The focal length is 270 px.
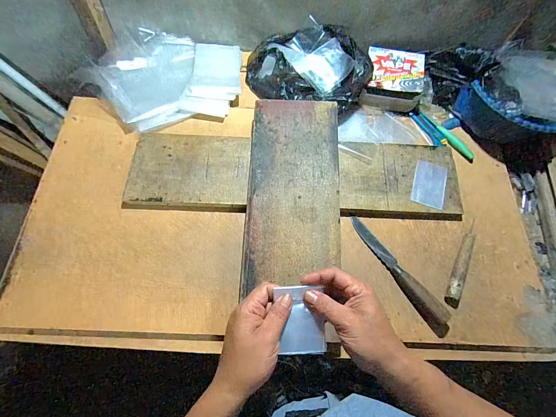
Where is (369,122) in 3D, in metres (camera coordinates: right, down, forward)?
(0.224, -0.210, 0.666)

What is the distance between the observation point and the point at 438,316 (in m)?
0.477

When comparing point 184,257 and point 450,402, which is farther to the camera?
point 184,257

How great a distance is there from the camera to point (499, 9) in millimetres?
592

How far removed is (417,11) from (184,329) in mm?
829

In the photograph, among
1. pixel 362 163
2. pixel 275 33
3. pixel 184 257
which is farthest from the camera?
pixel 275 33

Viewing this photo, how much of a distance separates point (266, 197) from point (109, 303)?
35.0 centimetres

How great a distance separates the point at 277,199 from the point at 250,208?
54 millimetres

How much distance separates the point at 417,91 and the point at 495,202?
30.1cm

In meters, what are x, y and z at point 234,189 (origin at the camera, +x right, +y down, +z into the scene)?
(-0.090, -0.038, 0.567)

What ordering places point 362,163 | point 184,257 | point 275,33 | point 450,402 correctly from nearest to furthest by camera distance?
1. point 450,402
2. point 184,257
3. point 362,163
4. point 275,33

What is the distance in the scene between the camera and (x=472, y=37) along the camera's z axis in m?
0.650

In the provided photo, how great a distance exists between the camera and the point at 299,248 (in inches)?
20.05

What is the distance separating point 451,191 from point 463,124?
21.0cm

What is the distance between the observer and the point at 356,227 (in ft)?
1.863

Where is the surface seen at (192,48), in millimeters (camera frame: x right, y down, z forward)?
(-227, -426, 726)

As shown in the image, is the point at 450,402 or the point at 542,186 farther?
the point at 542,186

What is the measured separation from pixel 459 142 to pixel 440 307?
1.295ft

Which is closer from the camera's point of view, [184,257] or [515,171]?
[184,257]

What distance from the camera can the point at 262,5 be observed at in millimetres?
631

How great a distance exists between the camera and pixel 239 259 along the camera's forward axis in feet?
1.755

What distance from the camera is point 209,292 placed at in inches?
20.22

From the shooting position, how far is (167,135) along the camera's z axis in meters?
0.609
